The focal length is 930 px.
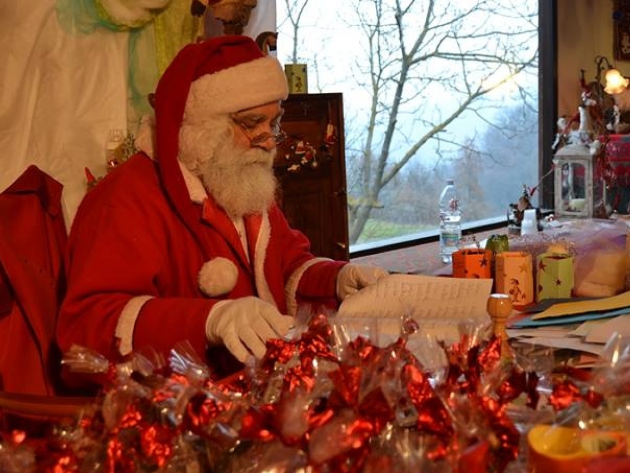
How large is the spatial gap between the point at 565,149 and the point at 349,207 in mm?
1277

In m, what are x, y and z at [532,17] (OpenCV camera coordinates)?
(1.45, -1.45, 6.13)

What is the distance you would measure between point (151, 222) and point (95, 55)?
130 cm

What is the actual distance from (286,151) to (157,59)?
573mm

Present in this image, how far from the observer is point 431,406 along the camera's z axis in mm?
908

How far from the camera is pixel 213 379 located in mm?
1350

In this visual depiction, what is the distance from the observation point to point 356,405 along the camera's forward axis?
35.8 inches

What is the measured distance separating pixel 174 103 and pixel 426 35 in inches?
142

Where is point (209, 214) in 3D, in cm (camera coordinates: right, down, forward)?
(-25, -5, 219)

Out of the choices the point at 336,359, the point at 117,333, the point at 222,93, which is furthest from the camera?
the point at 222,93

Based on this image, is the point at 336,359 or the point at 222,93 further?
the point at 222,93

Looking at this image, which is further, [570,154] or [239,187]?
[570,154]

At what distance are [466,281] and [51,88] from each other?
70.7 inches

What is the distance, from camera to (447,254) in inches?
183

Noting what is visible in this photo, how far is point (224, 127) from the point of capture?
7.35ft

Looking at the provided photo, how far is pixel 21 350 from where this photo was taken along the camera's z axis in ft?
6.40

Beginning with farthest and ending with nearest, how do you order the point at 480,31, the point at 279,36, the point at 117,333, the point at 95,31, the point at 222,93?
the point at 480,31
the point at 279,36
the point at 95,31
the point at 222,93
the point at 117,333

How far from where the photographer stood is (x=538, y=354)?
1255 millimetres

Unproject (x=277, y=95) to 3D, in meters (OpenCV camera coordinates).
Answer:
(-0.09, -0.34, 2.26)

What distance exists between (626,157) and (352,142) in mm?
1566

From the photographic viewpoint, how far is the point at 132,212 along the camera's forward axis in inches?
80.9

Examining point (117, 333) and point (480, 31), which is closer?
point (117, 333)

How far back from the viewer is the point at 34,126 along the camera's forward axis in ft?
9.89
